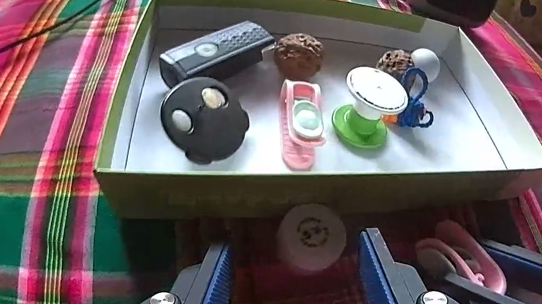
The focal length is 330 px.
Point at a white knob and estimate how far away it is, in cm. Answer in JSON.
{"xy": [426, 61], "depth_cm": 21.5}
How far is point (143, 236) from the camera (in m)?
0.125
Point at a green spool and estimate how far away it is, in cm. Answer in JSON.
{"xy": [367, 109], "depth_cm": 16.1}
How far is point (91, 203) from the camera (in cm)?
12.6
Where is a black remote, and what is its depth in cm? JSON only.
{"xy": [215, 53], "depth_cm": 16.6}
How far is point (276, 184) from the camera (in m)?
0.119
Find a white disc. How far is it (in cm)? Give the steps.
Location: (312, 237)
Edges: (276, 240), (346, 236)
Span in pixels = sqrt((346 - 276)^2 + (240 - 236)^2) = 70 px
Real span: about 2.8 cm
Distance = focal length * real span / span in pixels = 330 * 2.8 / 70 = 13.2 cm
